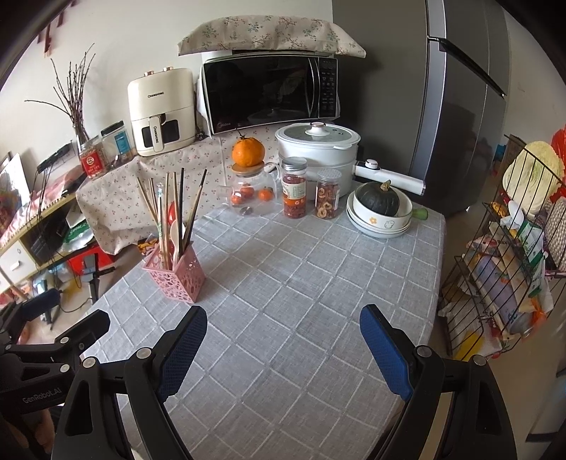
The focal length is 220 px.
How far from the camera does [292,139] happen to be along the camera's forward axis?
496 mm

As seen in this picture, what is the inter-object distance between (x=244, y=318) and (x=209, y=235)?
0.818 feet

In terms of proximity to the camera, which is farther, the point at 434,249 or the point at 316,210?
the point at 316,210

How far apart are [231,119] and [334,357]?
67.9 centimetres

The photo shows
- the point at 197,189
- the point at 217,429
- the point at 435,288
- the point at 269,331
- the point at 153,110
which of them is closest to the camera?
the point at 217,429

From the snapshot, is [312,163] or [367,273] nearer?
[367,273]

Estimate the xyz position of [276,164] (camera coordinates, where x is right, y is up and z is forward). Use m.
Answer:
(-0.024, 0.234, 0.573)

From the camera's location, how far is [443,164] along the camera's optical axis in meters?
0.611

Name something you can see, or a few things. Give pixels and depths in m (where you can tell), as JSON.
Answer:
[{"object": "dark squash", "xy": [380, 209], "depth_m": 0.440}, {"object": "orange", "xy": [248, 151], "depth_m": 0.466}, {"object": "wire rack", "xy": [502, 255]}, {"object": "glass teapot", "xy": [253, 191]}, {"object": "white cooker", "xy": [318, 149], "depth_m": 0.472}]

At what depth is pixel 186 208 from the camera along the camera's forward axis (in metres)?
0.727

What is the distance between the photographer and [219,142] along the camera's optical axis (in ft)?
2.121

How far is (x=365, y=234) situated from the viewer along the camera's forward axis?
1.655 ft

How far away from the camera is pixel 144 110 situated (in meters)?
0.476

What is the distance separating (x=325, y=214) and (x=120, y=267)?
91.0 cm

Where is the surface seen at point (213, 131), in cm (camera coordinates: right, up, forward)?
(-22.1, 36.2, 57.8)

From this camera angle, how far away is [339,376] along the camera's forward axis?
0.288 metres

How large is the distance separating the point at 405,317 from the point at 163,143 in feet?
2.527

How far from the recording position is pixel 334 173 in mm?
484
